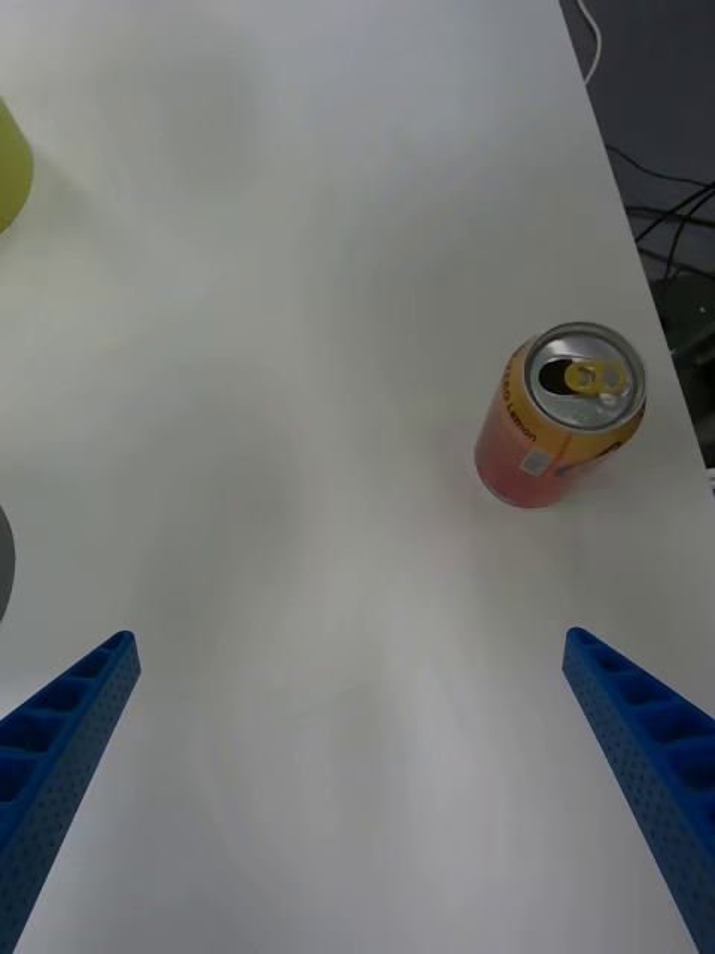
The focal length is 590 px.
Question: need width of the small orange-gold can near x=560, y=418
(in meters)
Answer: Roughly 0.062 meters.

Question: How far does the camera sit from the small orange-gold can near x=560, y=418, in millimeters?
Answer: Roughly 256 millimeters.

